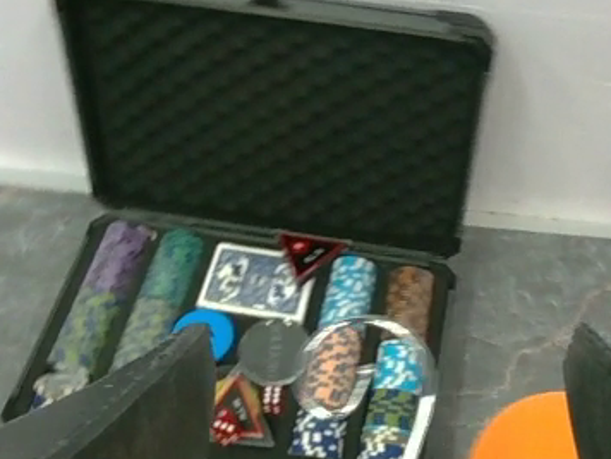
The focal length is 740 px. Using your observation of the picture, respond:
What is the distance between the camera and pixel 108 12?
58.5 cm

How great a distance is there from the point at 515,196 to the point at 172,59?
35.0 centimetres

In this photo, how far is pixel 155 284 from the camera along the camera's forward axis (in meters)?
0.643

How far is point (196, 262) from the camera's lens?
2.152ft

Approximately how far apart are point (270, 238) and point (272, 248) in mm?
11

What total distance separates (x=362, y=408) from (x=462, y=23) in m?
0.297

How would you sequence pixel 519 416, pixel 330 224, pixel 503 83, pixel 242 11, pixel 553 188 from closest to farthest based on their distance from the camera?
pixel 519 416
pixel 242 11
pixel 503 83
pixel 330 224
pixel 553 188

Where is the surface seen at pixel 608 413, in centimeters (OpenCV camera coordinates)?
(4.9, 3.0, 11.4)

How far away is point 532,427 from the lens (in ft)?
0.868

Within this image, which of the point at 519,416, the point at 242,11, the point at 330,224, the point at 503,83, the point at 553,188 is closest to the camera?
the point at 519,416

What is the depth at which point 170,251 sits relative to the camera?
66.1 centimetres

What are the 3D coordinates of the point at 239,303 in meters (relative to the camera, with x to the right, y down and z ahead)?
(-0.053, 0.062, 0.630)

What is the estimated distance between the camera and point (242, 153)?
635 mm

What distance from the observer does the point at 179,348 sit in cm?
12.9

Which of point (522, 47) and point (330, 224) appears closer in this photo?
point (522, 47)

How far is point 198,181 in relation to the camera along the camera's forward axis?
66.6 centimetres

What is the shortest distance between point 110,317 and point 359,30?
1.004ft

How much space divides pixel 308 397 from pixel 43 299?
285mm

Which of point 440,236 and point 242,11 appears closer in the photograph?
point 242,11

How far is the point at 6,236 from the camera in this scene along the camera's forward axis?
759 mm

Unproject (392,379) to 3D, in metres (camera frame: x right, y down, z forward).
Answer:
(0.069, 0.117, 0.574)

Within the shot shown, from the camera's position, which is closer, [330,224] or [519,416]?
[519,416]

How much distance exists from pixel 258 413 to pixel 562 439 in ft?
1.149
